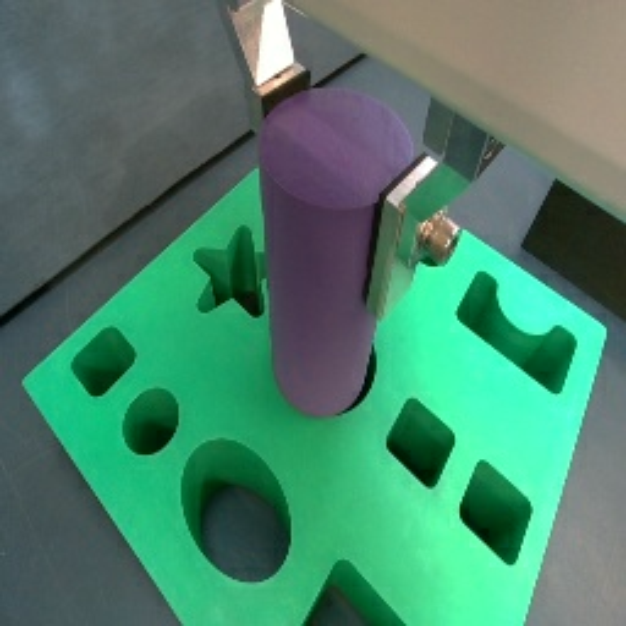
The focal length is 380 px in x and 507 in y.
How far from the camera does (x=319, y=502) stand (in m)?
0.17

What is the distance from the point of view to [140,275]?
0.745ft

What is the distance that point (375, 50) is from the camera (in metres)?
0.07

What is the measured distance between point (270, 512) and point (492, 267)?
176 mm

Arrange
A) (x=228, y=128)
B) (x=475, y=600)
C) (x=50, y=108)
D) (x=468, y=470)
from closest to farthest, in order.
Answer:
(x=475, y=600), (x=468, y=470), (x=50, y=108), (x=228, y=128)

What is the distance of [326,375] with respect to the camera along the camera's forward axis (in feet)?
0.52

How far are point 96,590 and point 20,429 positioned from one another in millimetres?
94

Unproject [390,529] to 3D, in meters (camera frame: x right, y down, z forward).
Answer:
(0.037, 0.070, 0.167)

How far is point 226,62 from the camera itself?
355 millimetres

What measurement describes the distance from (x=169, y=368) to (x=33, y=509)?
103 mm

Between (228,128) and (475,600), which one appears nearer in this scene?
(475,600)

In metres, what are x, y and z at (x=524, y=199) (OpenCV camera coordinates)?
(0.202, -0.081, 0.351)

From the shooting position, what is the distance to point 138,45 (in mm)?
309

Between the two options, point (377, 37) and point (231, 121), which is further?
point (231, 121)

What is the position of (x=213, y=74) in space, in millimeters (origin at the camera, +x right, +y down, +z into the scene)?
(-84, -165, 348)

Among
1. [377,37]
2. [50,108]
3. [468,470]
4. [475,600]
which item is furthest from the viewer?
[50,108]

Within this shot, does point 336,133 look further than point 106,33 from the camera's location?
No

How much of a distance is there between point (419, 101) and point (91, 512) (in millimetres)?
410

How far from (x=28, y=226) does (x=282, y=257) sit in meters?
0.24

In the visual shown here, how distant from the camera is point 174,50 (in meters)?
0.33

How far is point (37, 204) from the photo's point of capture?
272 millimetres

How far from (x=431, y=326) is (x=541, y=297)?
7.5cm

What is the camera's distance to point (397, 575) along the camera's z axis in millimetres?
158
